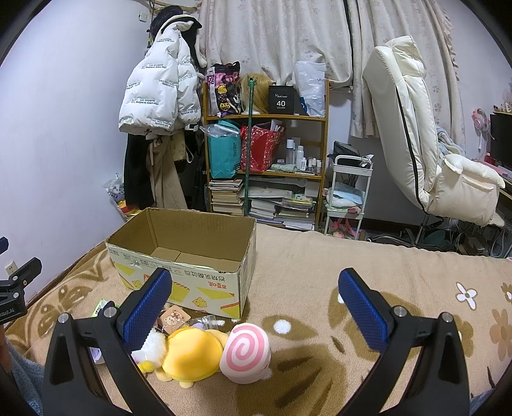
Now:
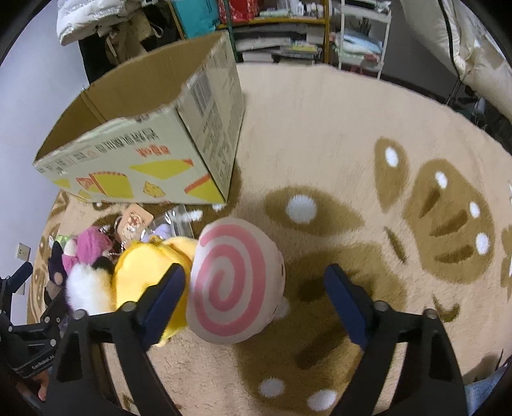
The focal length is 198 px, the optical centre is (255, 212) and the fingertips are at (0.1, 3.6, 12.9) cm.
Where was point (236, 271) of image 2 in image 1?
[250, 344]
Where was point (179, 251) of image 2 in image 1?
[214, 336]
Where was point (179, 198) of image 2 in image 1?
[213, 310]
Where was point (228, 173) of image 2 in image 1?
[244, 303]
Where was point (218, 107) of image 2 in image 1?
[247, 268]
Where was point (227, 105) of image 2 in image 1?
[250, 265]
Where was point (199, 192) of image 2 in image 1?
[228, 310]
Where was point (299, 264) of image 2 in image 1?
[278, 353]
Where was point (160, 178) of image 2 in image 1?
[210, 297]
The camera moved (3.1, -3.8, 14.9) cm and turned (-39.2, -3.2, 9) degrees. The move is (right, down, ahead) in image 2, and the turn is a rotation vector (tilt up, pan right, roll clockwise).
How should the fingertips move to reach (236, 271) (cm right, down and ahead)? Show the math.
Same point in image 1: (250, 344)
Lens distortion: too large to triangulate
Depth ≈ 10.8 cm
Right of the camera = (x - centre x) × depth / focal length = (236 - 255) × 10.8 / 198 = -1.0 cm
Down from the camera = (y - centre y) × depth / focal length = (271 - 212) × 10.8 / 198 = 3.2 cm
From the fingertips = (right, down, depth) - fingertips = (-1.0, 3.2, 10.8) - (0.1, 3.6, 12.9) = (-1.1, -0.4, -2.1) cm
Would closing now pinch that exact spot? yes
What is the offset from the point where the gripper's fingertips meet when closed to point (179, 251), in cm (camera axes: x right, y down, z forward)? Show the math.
Same point in image 1: (214, 336)
Lens distortion: too large to triangulate
Depth ≈ 14.0 cm
Right of the camera ≈ -5.7 cm
Down from the camera ≈ 2.9 cm
From the fingertips = (right, down, depth) - fingertips = (-5.7, 2.9, 14.0) - (0.1, 3.6, 12.9) = (-5.8, -0.7, 1.1) cm
Would closing now pinch that exact spot? no
